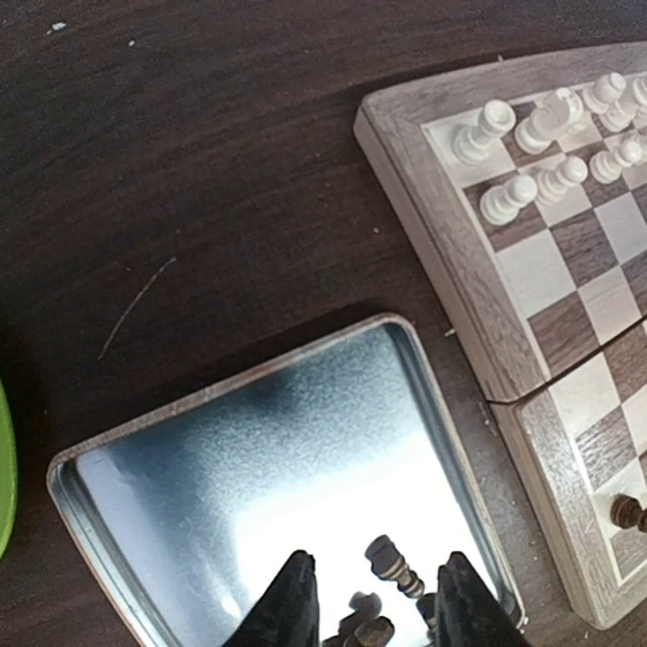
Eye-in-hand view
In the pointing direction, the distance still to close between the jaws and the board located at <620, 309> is one hundred seventeen millimetres.
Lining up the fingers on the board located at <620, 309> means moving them one hundred thirteen millimetres right and nineteen millimetres up.
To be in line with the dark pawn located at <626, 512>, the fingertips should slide one hundred fifteen millimetres right.
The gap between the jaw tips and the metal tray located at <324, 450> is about ninety-five millimetres.
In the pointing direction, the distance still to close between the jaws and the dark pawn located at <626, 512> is sixty-six millimetres.
